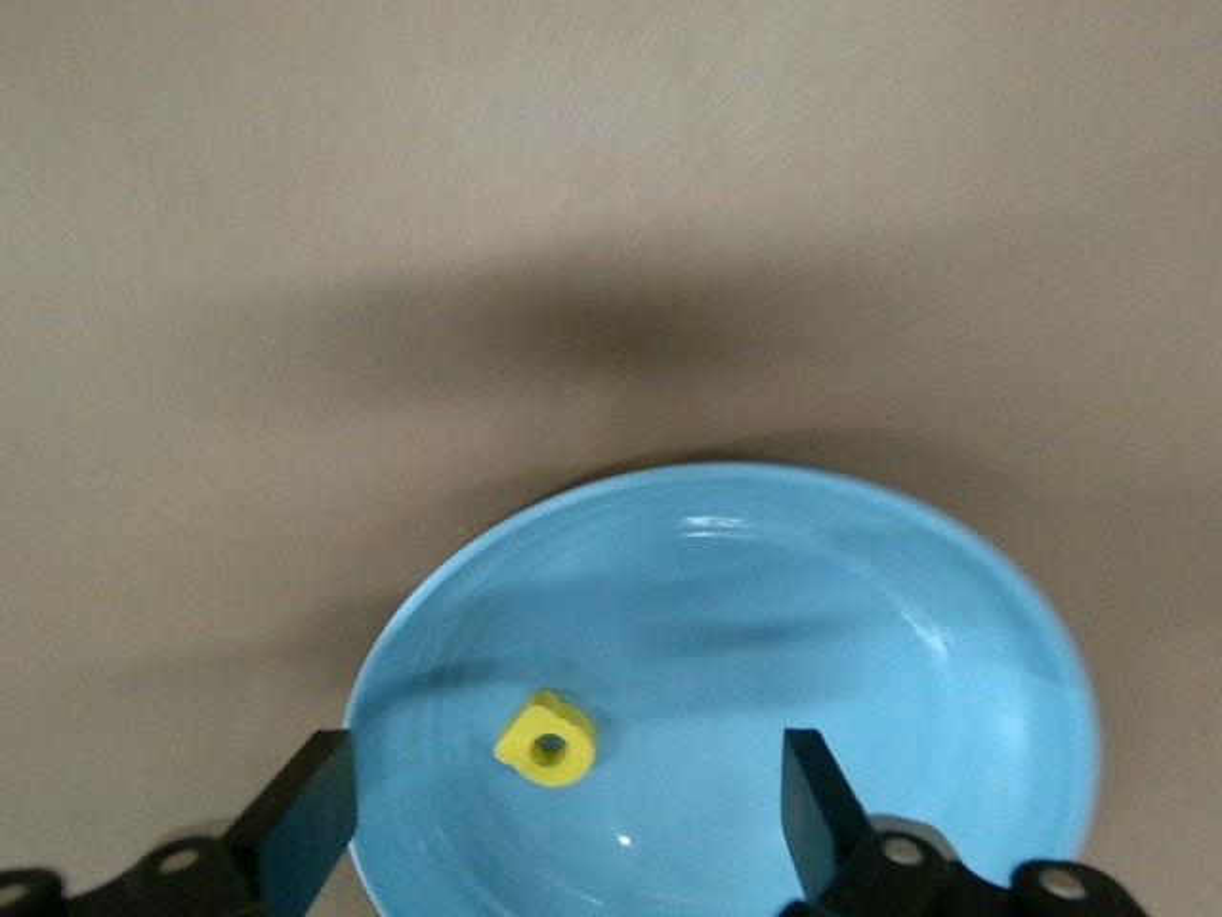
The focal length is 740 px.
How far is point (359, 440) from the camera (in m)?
0.189
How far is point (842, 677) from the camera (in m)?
0.206
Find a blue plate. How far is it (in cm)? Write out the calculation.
Position in the image: (711, 606)
Opposite edges: (356, 689), (1089, 689)
Size in the image = 1089 - 356 = 733 px
Physical size ≈ 18.2 cm
Distance = focal length · physical size / size in the image = 740 · 18.2 / 733 = 18.4 cm
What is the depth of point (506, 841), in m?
0.222
